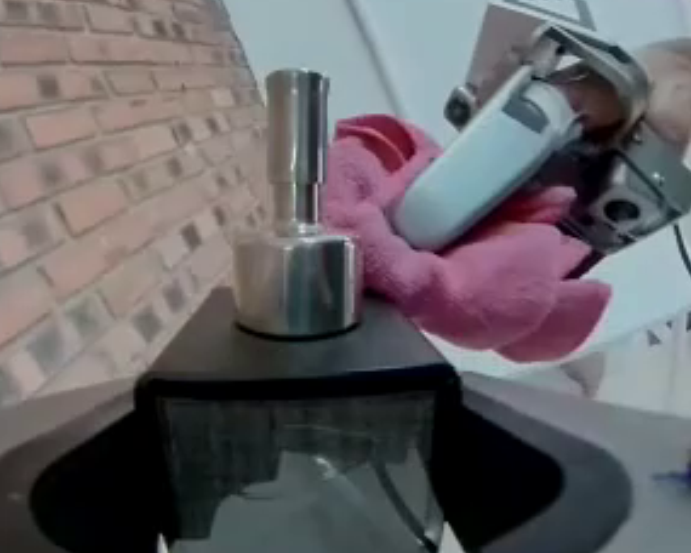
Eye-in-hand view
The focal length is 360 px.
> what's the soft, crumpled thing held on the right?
a cloth or towel
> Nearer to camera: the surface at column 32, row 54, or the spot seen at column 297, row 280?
spot seen at column 297, row 280
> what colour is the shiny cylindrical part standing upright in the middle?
silver
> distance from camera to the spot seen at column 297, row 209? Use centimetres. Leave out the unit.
9.4
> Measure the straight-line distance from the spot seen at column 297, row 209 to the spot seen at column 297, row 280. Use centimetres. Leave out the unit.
1.9
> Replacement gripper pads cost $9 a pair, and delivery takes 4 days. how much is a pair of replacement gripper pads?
A pair of replacement gripper pads costs $9.
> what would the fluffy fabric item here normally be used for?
It's normally used for wiping or drying things.
